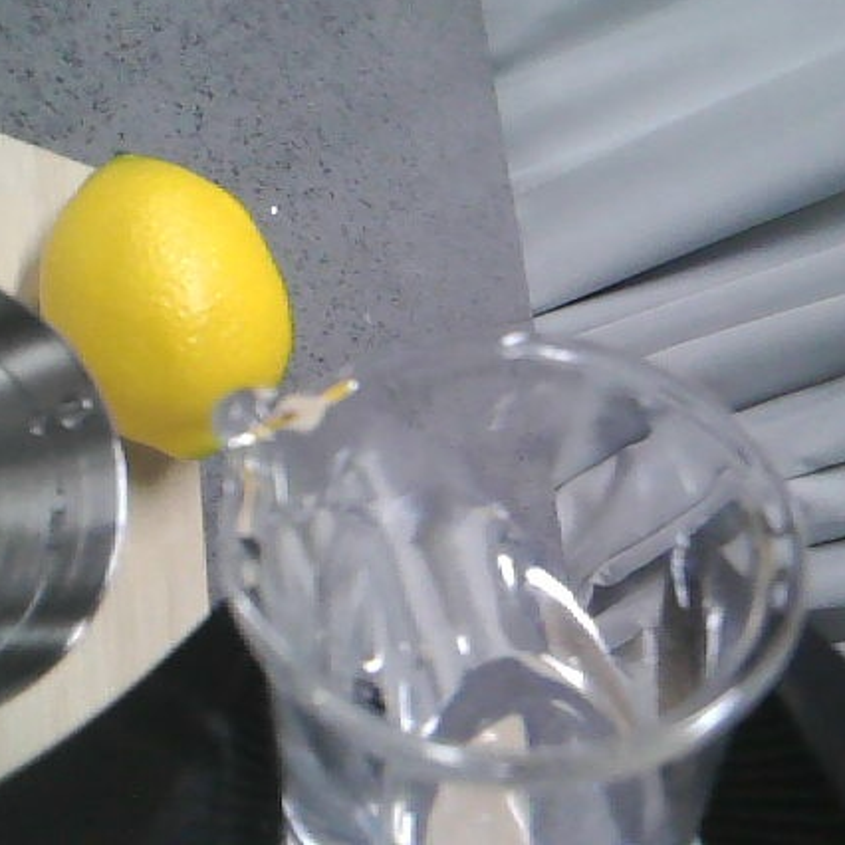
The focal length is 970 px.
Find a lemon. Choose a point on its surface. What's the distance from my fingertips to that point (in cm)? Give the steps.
Where the fingertips would meet: pixel (510, 612), depth ~ 11.7 cm
Lemon: pixel (161, 280), depth ~ 25.9 cm
Ahead = object depth - fingertip depth = 25.9 - 11.7 = 14.2 cm
Right of the fingertips ~ -9.2 cm
Down from the fingertips ~ -5.0 cm
Straight-line distance = sqrt(ahead**2 + right**2 + down**2) = sqrt(14.2**2 + (-9.2)**2 + (-5.0)**2) = 17.6 cm
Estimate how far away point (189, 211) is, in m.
0.272
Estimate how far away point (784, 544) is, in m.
0.139
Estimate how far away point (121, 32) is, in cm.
38.0
